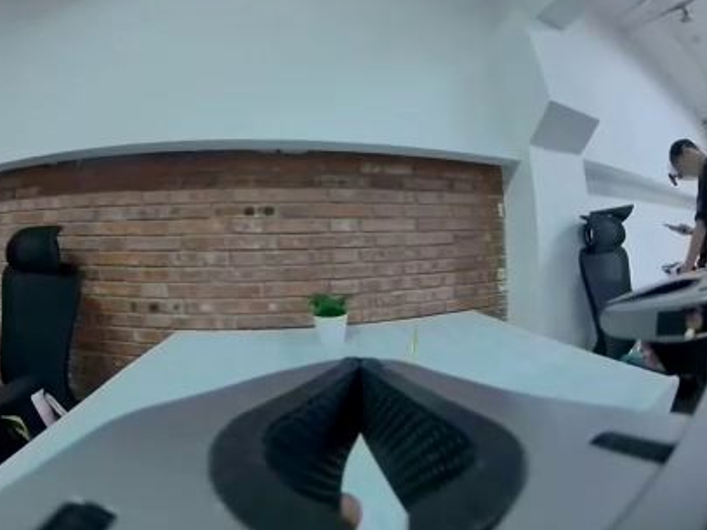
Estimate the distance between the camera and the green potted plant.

77.3 centimeters.

